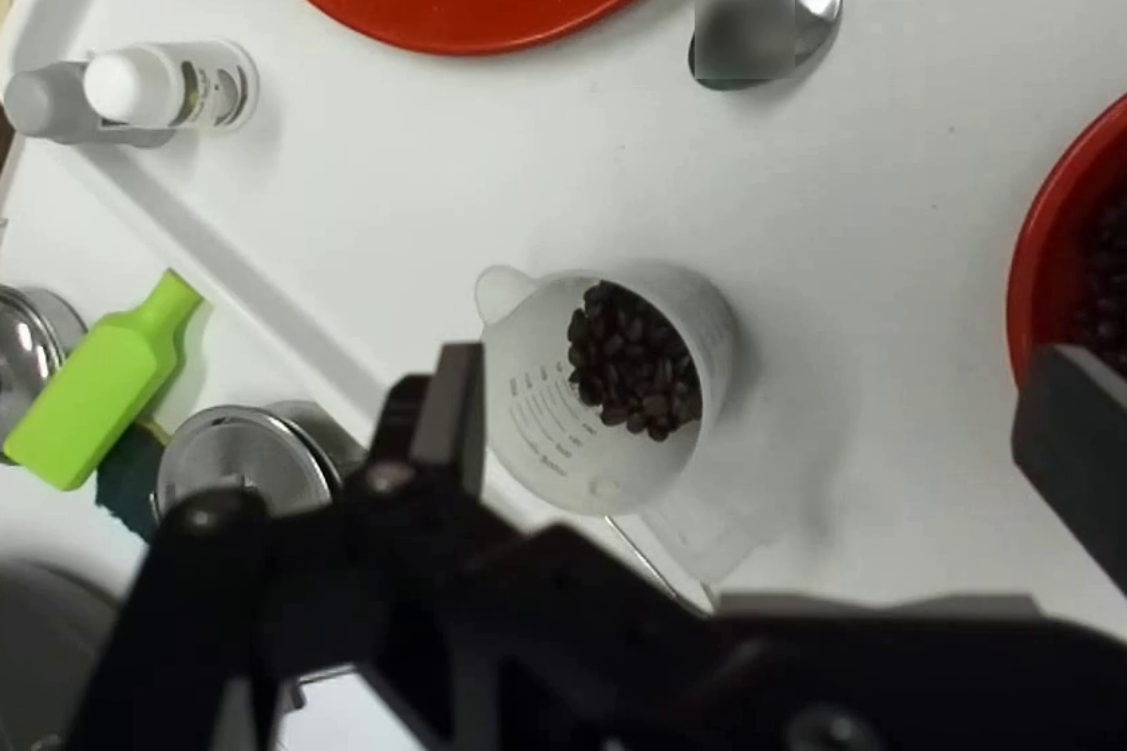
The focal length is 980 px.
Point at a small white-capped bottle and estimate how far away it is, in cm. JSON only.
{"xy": [206, 85], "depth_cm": 43.9}
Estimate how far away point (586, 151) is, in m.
0.405
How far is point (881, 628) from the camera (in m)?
0.095
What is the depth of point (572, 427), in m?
0.385
